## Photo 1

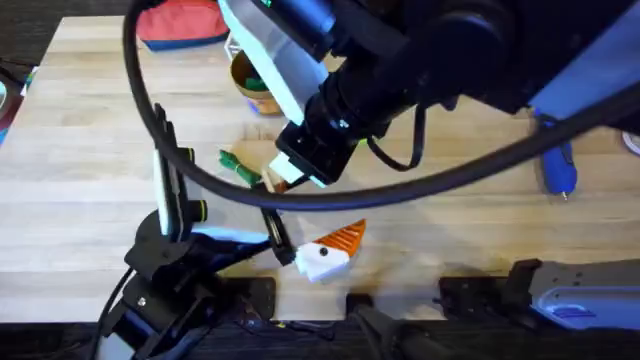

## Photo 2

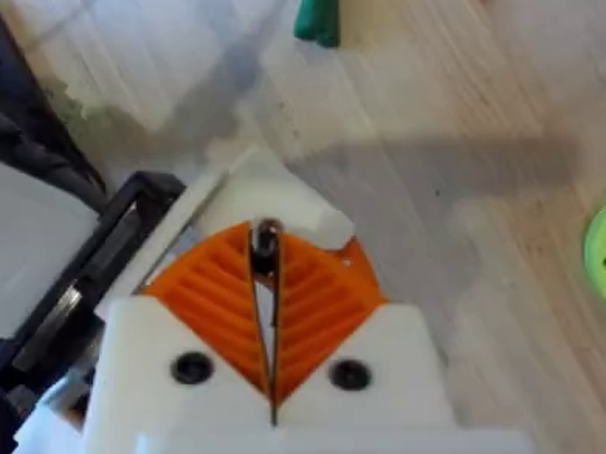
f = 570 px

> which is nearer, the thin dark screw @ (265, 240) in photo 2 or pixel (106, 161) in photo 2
the thin dark screw @ (265, 240) in photo 2
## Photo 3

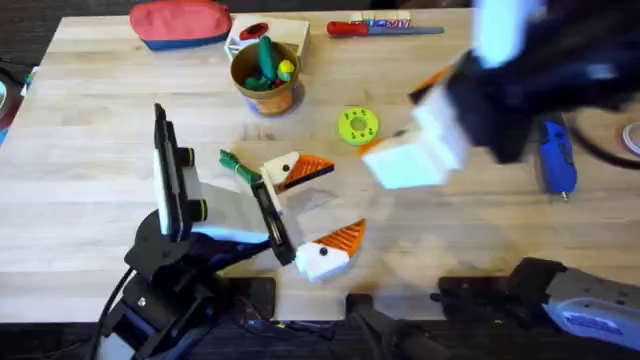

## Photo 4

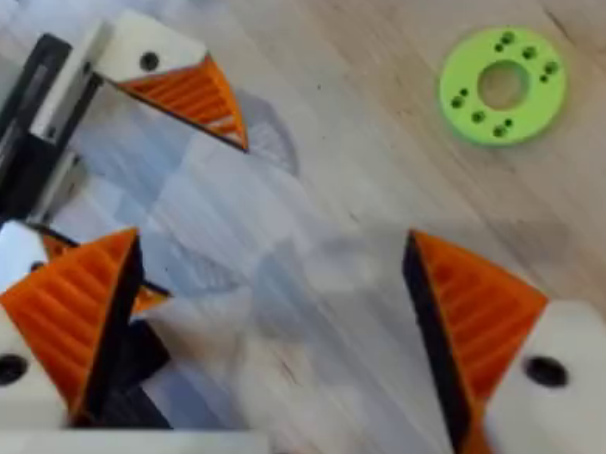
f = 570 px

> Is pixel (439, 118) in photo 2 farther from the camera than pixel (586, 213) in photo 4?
no
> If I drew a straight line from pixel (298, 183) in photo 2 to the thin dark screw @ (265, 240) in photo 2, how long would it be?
3.8 cm
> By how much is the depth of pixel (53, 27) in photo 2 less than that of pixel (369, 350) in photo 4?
8.2 cm
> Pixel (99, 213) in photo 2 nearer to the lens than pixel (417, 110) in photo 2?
yes
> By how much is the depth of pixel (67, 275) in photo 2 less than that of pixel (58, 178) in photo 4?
11.2 cm
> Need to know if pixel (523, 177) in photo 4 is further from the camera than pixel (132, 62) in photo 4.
yes
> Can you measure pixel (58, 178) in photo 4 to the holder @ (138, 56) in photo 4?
8.3 cm
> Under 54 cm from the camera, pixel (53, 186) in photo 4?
yes
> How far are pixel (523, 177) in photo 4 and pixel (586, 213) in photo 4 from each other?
5.4 cm
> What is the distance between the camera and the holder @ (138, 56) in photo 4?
29.8 cm
